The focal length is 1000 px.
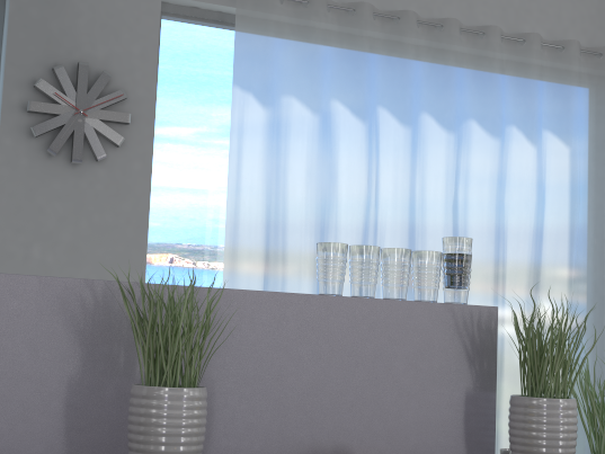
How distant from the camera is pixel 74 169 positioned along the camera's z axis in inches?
192

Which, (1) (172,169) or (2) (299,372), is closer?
(2) (299,372)

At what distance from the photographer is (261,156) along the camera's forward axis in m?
5.30

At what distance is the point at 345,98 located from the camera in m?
5.57

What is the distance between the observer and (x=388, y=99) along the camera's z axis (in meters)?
5.68

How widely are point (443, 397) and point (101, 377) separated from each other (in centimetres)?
78

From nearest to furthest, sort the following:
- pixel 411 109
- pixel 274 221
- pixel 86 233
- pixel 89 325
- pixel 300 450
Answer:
pixel 89 325
pixel 300 450
pixel 86 233
pixel 274 221
pixel 411 109

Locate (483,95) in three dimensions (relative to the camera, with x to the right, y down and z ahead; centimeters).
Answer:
(106, -77, 591)

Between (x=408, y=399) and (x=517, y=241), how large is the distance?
150 inches

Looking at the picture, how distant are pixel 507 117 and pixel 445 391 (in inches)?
156

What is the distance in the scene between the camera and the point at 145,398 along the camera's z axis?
184 cm

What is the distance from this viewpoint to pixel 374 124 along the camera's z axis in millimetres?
5628

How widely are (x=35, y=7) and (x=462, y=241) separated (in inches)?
127

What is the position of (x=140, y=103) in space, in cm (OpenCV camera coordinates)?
(-82, -63, 502)

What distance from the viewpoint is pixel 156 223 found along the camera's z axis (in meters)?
5.28

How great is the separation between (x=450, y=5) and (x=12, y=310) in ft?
14.9

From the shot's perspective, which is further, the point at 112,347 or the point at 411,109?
the point at 411,109

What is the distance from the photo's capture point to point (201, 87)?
17.9ft

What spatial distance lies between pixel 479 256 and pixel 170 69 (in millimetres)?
2051

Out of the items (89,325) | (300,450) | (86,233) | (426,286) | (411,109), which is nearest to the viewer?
(89,325)

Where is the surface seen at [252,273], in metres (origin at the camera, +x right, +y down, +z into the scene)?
(-0.26, 0.24, 5.24)

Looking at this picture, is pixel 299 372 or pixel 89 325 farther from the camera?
pixel 299 372

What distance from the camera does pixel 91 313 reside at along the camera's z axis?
1.98 m
